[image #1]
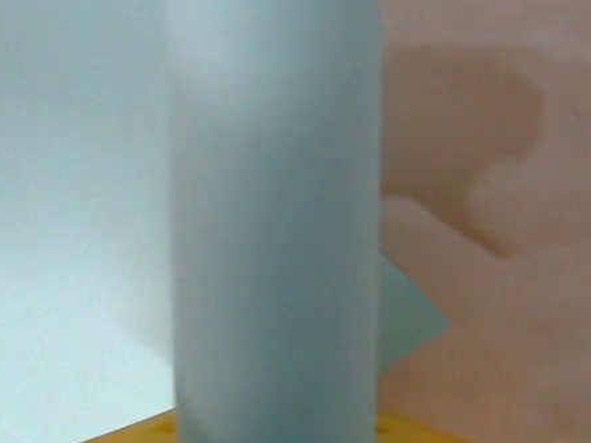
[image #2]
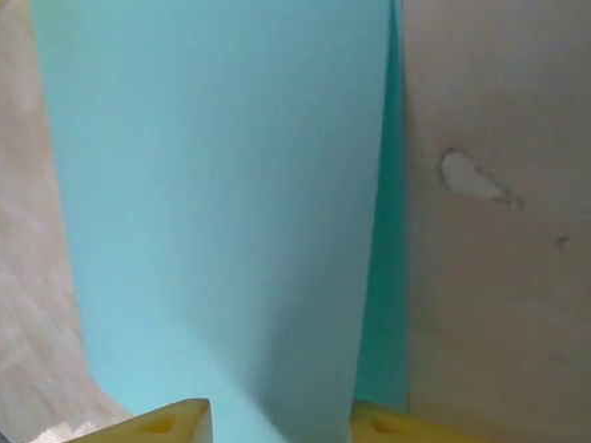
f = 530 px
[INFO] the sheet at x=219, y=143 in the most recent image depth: 10 cm
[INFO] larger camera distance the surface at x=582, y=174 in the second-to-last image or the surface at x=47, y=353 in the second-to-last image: The surface at x=47, y=353 in the second-to-last image
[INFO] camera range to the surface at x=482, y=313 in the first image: 8 cm
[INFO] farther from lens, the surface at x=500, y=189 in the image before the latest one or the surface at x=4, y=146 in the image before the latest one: The surface at x=4, y=146 in the image before the latest one
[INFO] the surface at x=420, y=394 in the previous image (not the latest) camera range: 9 cm
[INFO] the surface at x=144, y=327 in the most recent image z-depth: 14 cm
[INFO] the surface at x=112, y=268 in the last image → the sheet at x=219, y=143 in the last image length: 6 cm
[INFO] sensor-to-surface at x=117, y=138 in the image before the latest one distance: 10 cm
